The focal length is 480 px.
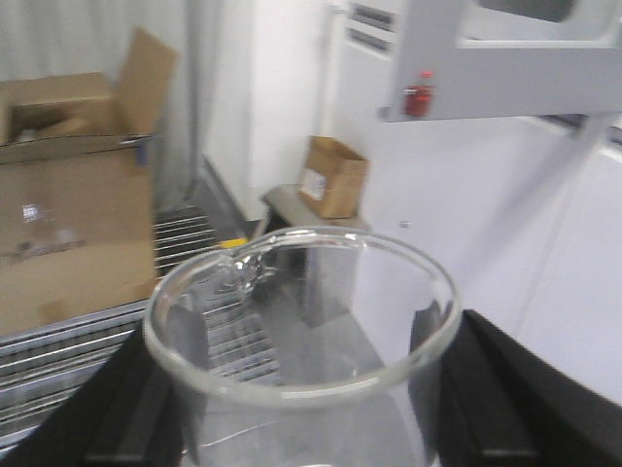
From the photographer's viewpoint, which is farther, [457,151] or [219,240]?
[219,240]

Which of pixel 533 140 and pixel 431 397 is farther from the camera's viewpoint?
pixel 533 140

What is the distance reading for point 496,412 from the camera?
79 millimetres

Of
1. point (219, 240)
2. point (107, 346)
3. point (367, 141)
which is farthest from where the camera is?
point (219, 240)

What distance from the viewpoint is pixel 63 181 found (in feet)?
3.527

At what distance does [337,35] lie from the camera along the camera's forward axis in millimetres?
1540

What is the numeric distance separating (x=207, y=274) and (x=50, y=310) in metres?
1.276

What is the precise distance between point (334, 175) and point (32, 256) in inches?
31.94

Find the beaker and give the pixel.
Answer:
[301, 312]

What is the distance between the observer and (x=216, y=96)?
181.9cm

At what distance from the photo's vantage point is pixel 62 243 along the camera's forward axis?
1.142 metres

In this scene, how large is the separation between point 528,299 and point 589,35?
50.1 centimetres

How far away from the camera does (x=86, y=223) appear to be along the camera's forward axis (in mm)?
1149

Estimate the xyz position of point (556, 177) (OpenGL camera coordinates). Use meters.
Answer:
(0.448, 0.072, -0.879)

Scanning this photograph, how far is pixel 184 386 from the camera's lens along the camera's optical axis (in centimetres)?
8.9

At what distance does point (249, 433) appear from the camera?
8.8cm

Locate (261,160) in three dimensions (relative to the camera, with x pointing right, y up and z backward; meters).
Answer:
(-0.183, 0.219, -1.838)

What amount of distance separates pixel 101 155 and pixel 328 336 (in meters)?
1.088
